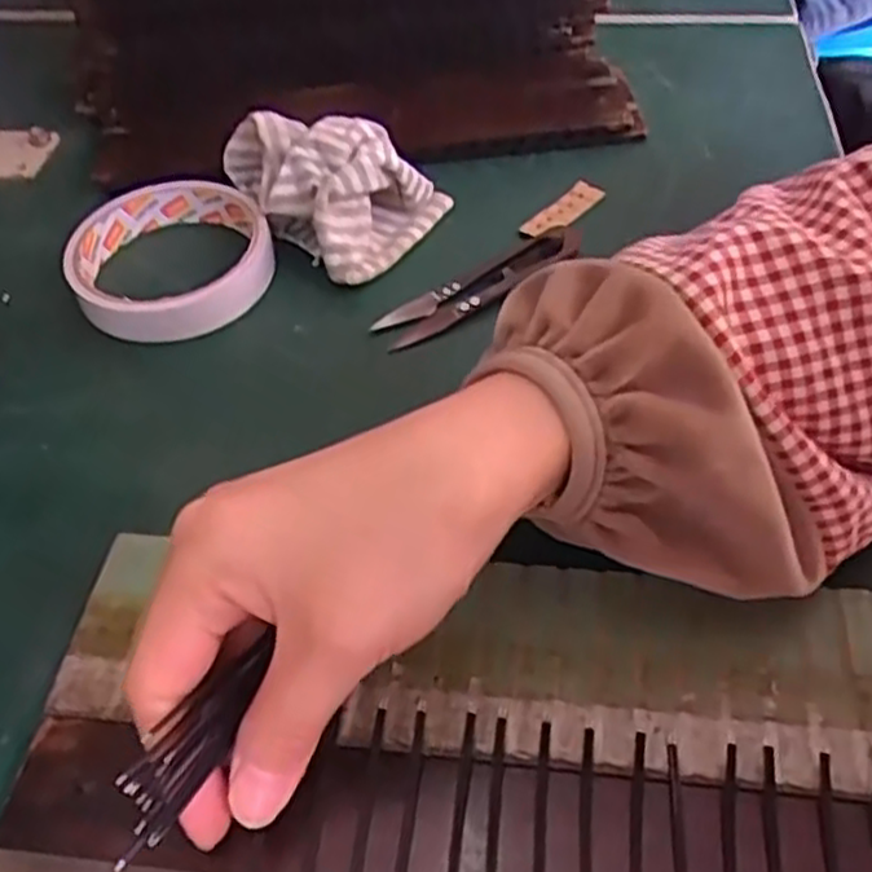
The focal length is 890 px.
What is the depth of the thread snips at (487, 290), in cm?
38.2
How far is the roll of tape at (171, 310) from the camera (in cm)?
40.0
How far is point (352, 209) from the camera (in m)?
0.39
